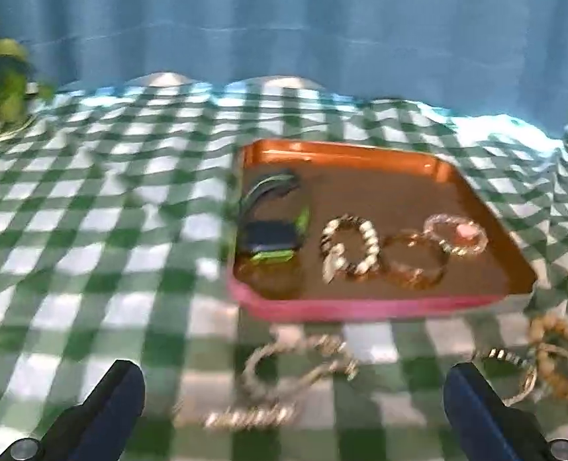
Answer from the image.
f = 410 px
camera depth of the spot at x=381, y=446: 0.197 m.
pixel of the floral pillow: Floral pillow not found.
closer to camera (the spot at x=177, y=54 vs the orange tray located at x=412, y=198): The orange tray located at x=412, y=198.
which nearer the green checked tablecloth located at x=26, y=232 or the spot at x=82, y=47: The green checked tablecloth located at x=26, y=232.
